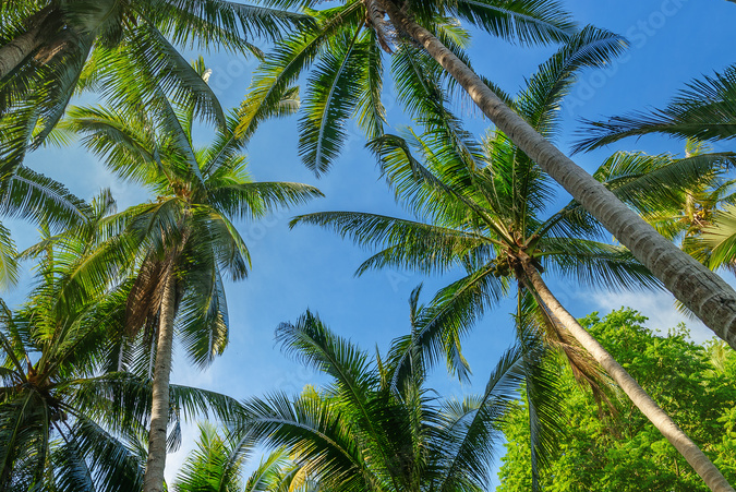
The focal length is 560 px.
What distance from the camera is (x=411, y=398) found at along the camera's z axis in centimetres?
961

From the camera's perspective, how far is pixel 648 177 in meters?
10.3

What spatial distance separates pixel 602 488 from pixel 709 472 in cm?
505

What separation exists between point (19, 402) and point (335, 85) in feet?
27.7

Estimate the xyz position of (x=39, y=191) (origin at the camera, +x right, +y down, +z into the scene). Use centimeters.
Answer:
(-623, -103, 1025)

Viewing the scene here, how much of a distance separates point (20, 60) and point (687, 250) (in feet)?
49.4

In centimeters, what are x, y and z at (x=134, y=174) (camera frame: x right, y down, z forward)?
(-539, -165, 1262)

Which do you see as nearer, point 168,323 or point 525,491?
point 168,323

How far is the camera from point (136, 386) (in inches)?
376

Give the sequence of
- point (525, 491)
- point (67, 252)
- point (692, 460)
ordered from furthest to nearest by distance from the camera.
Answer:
point (525, 491) > point (67, 252) > point (692, 460)

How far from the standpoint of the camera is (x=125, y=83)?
10135 mm

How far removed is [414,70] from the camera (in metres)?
11.4

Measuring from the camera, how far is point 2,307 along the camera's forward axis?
32.5 feet

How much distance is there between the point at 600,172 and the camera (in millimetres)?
12380

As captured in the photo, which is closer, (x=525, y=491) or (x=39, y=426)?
(x=39, y=426)

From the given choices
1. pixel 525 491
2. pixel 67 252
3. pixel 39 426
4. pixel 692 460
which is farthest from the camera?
pixel 525 491

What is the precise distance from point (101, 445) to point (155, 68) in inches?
267

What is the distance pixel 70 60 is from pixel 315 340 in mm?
6178

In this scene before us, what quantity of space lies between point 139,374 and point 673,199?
10734 mm

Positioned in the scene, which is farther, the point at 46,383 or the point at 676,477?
the point at 676,477

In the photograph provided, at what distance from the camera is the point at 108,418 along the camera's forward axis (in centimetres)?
986

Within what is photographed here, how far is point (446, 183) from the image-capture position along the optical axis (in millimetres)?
12114

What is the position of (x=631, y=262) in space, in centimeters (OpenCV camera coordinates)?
(509, 33, 1137)
